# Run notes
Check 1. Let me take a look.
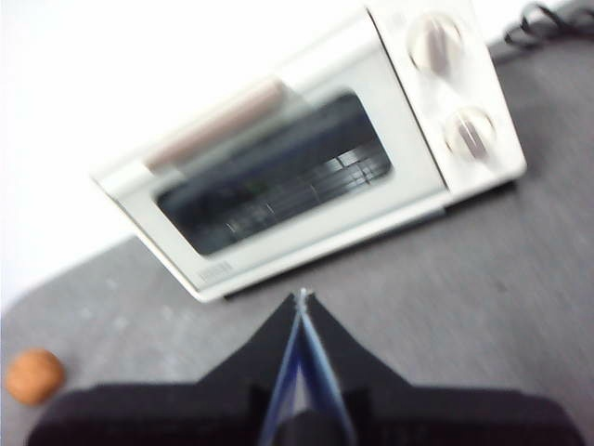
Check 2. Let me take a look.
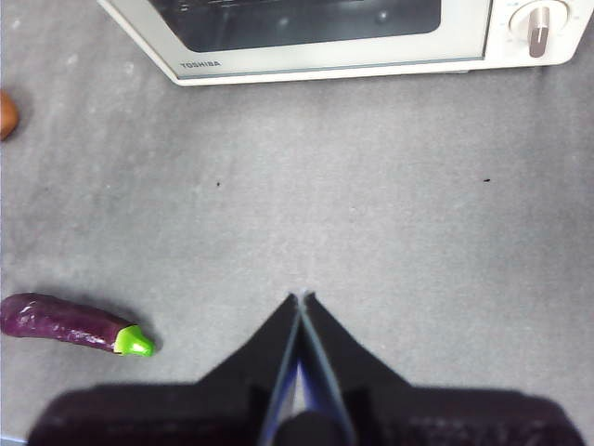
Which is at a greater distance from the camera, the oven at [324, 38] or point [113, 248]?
point [113, 248]
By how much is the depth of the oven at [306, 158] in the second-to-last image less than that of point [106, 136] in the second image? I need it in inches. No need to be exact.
4 inches
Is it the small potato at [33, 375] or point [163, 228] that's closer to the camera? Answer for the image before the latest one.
point [163, 228]
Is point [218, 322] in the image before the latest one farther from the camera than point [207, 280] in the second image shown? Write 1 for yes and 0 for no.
1
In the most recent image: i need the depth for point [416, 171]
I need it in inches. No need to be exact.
around 15 inches
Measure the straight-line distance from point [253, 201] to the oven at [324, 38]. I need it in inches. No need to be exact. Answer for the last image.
around 6 inches
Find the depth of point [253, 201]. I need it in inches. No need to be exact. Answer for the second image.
around 16 inches
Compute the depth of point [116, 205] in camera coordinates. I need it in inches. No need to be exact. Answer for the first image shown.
around 16 inches
